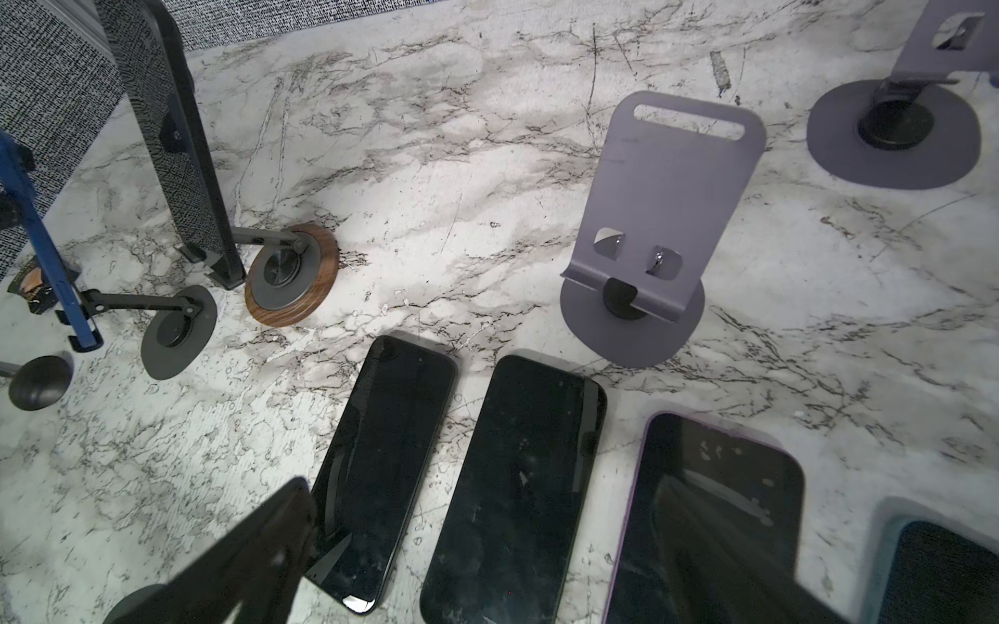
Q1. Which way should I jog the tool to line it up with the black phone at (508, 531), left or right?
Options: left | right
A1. right

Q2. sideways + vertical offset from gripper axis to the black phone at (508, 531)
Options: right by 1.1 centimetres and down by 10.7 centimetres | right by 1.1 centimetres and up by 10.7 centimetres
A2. right by 1.1 centimetres and down by 10.7 centimetres

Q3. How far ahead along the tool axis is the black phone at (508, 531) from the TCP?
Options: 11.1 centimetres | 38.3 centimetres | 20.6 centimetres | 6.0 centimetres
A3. 6.0 centimetres

